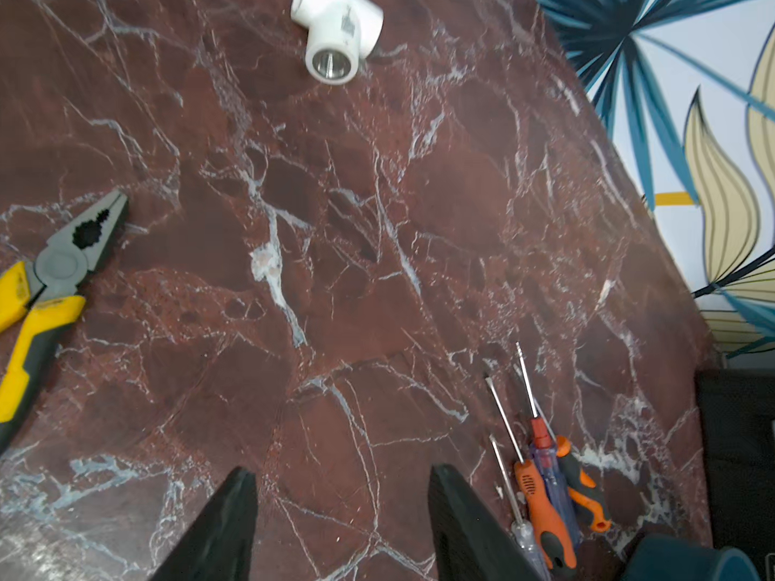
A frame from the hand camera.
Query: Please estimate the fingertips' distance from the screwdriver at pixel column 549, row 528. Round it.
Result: 28 centimetres.
